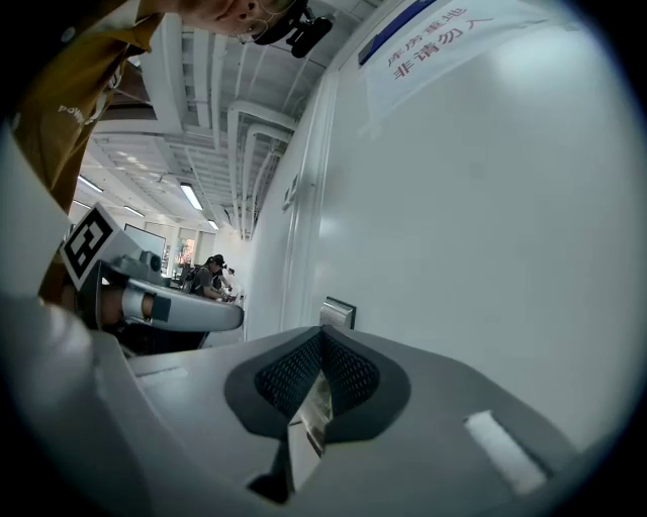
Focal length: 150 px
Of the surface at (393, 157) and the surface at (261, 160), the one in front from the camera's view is the surface at (393, 157).
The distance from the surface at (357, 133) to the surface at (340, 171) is 9.3 cm.
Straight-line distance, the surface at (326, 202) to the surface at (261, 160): 139.6 cm.
